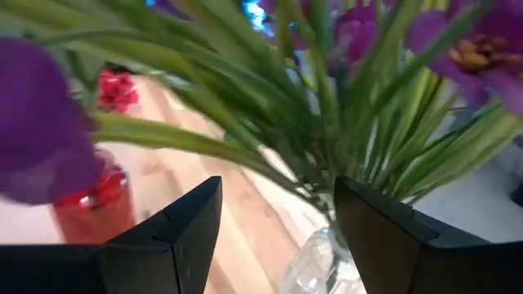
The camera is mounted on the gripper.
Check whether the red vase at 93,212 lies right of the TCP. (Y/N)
N

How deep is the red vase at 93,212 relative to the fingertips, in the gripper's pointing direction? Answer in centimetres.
The red vase at 93,212: 6.5 centimetres.

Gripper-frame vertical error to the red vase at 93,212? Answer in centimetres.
Shift 5.7 centimetres down.

